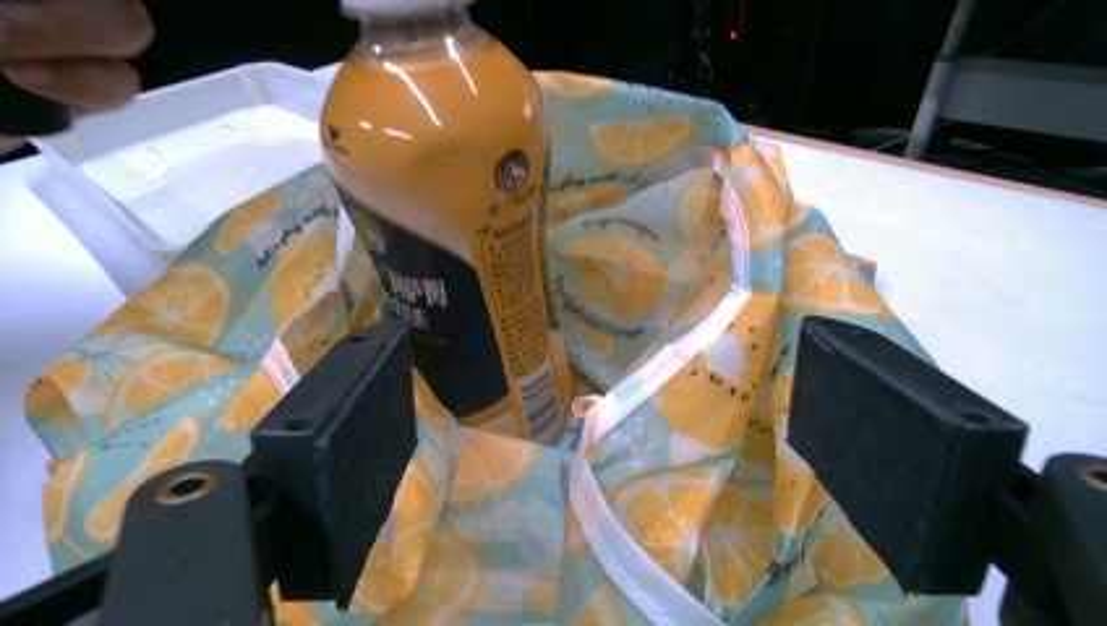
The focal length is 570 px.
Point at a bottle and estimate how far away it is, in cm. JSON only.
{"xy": [432, 126], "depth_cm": 12.7}
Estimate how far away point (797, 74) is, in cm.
158.0
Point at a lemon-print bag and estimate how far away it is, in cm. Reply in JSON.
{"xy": [661, 520], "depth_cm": 13.1}
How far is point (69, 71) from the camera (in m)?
0.174
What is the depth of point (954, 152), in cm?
173.2
